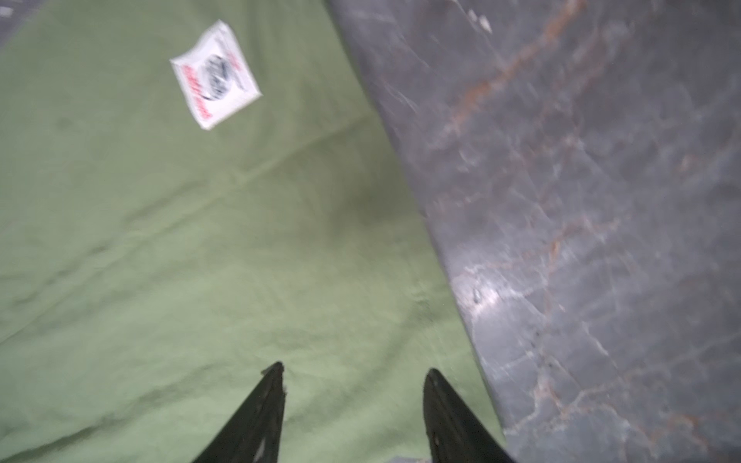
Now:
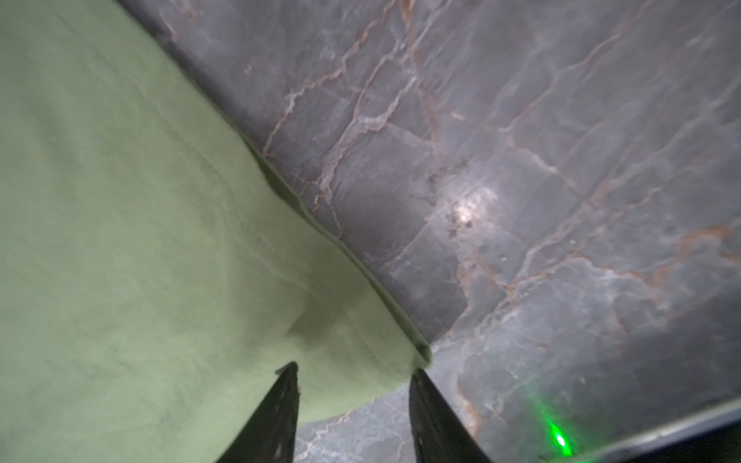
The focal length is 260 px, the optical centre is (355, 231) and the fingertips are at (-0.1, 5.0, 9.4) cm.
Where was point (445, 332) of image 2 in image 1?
[514, 424]
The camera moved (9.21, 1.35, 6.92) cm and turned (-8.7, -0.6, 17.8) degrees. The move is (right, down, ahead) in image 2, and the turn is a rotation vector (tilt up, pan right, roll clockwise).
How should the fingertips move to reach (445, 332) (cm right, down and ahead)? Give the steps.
Match in image 1: (514, 424)
Lens distortion: small
With the camera's turn undone = (514, 424) rotated by (8.7, 0.6, -17.8) degrees = (547, 318)
Disparity in x = 547 - 445 = 102 px
Pixels from centre = 547 - 355 = 192 px
Depth = (focal length * move right - pixels from centre * move ahead) / disparity = (260 * 9.21 - 192 * 6.92) / 102 = (2394.6 - 1328.64) / 102 = 1065.96 / 102 = 10.5 cm
Right of the camera ~ 3.6 cm
Down from the camera ~ 3.8 cm
From the fingertips = (right, down, depth) - fingertips = (3.6, 3.8, 10.5) - (-0.1, 5.0, 9.4) = (3.7, -1.2, 1.1) cm
Between the fingers? maybe
